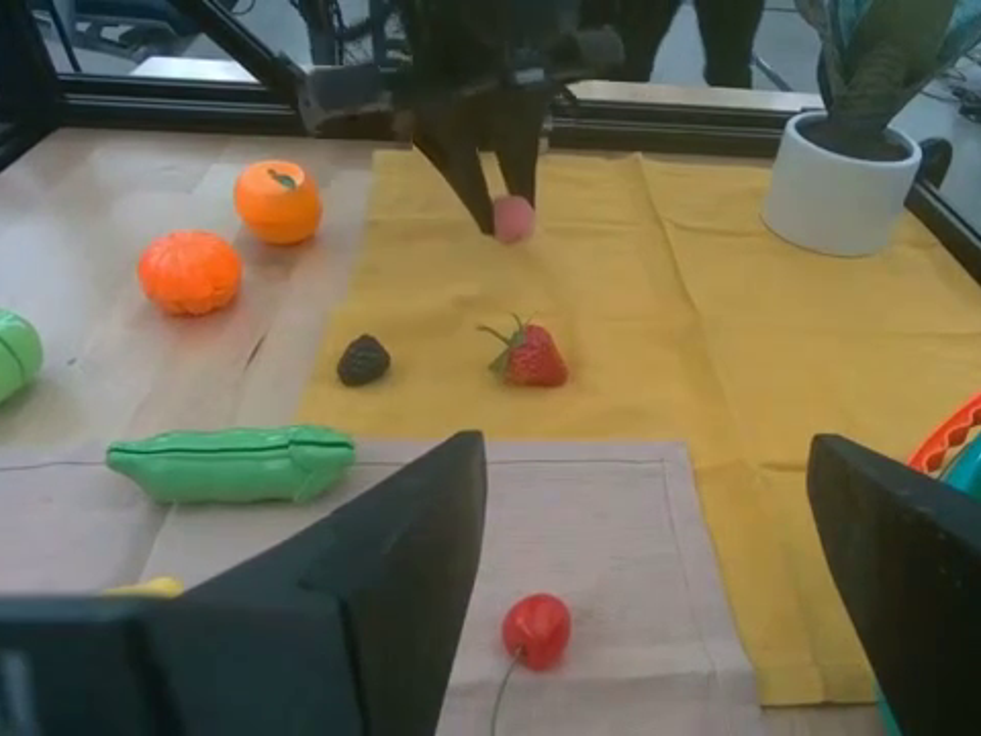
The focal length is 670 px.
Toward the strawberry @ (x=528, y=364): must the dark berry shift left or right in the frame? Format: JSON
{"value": "right"}
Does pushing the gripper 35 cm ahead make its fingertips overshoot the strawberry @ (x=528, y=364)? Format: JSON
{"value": true}
